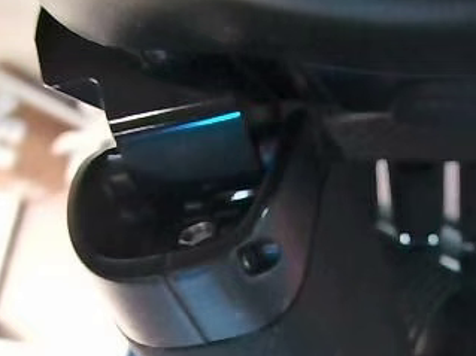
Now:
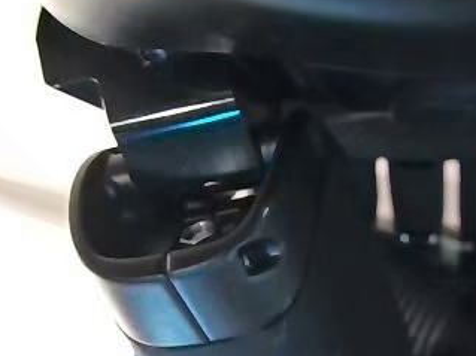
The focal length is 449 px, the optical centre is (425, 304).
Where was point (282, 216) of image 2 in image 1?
on the gripper
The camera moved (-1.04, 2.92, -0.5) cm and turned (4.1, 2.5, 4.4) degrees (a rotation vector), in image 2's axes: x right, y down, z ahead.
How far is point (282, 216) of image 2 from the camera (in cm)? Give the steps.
Same point in image 1: it moves with the camera, so can't triangulate
Depth ≈ 5.8 cm
